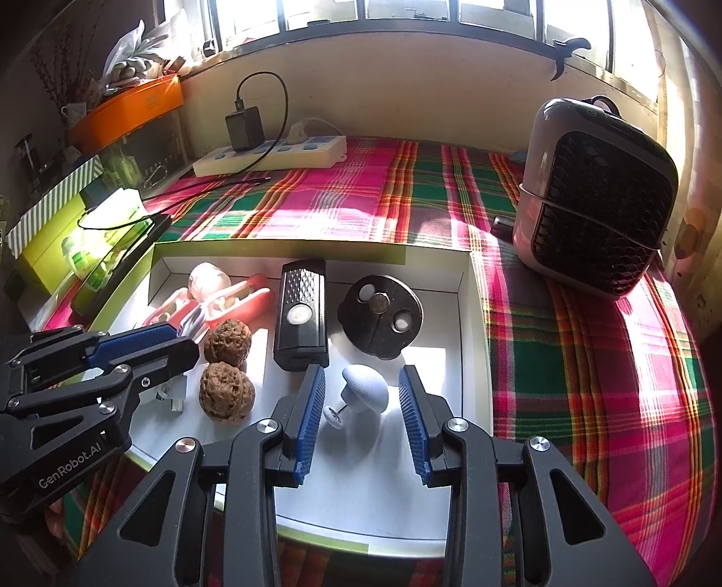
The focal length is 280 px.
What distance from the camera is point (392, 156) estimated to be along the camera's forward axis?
347mm

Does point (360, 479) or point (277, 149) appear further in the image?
point (277, 149)

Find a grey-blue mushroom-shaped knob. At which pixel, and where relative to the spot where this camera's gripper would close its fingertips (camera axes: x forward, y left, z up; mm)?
(363, 388), offset (-22, -1, 2)

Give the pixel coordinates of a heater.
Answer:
(595, 198)

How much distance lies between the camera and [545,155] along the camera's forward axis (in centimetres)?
12.3

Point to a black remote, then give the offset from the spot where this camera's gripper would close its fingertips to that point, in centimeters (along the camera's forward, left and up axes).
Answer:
(302, 316), offset (1.0, 3.0, 3.0)

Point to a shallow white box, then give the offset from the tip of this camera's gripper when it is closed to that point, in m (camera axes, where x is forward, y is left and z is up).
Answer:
[280,253], offset (0.042, 0.051, 0.068)

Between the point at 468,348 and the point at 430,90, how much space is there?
1.331 ft

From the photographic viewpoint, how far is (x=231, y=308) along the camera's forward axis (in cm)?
15.3

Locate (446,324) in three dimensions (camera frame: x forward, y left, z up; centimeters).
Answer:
(15.6, -5.1, -1.3)

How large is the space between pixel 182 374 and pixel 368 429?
0.11 m

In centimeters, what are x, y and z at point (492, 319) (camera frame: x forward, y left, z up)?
(15.9, -8.4, -1.0)

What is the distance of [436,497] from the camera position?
0.10m

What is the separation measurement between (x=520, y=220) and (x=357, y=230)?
0.429 feet

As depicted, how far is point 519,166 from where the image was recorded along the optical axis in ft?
1.08

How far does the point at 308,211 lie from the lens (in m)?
0.25

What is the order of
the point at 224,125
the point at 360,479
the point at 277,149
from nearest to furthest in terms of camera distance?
the point at 360,479
the point at 277,149
the point at 224,125

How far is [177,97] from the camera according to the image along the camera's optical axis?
0.33 meters

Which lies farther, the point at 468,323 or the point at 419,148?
the point at 419,148

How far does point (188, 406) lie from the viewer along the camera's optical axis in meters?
0.13

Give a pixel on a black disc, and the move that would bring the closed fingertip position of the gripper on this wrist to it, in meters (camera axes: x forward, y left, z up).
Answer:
[380,316], offset (0.014, -0.010, 0.030)

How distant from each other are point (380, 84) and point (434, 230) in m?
0.31
